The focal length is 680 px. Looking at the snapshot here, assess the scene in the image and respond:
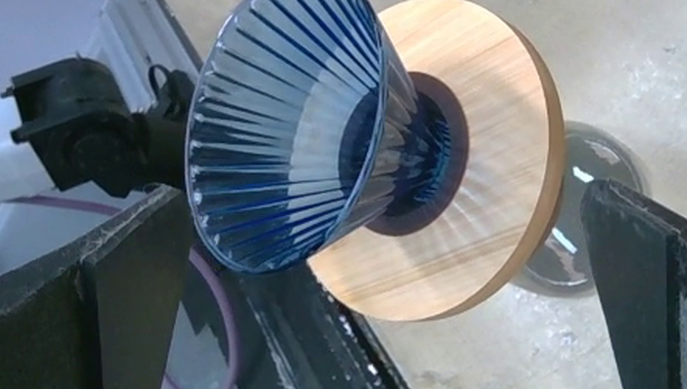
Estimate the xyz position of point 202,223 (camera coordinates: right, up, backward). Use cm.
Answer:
(-4.6, -0.9, -22.6)

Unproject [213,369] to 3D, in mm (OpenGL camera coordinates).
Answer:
(-97, -131, -524)

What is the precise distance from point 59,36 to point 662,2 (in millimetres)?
642

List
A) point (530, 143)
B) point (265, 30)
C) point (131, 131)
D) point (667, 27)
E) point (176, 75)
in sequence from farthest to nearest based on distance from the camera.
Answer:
point (176, 75)
point (131, 131)
point (667, 27)
point (265, 30)
point (530, 143)

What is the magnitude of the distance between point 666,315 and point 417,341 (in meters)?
0.311

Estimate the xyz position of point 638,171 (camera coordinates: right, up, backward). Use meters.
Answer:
(0.145, 0.011, -0.323)

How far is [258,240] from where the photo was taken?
0.726 ft

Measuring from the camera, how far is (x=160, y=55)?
65.2 cm

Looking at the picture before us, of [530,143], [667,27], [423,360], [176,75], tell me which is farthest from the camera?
[176,75]

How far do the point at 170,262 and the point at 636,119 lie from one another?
268mm

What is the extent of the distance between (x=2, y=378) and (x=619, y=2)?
34.2cm

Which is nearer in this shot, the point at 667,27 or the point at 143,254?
the point at 143,254

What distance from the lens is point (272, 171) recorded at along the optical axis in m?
0.247

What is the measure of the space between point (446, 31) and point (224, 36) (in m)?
0.079

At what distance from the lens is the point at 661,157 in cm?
31.6

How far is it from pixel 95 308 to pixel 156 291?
2.6 cm

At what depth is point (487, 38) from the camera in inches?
8.99

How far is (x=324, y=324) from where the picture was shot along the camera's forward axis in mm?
457

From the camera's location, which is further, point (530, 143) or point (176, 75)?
point (176, 75)

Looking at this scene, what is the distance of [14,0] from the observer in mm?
701

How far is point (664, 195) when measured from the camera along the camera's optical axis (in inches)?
12.35

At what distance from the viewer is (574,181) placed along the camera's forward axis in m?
0.345

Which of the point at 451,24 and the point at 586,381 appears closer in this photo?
the point at 451,24
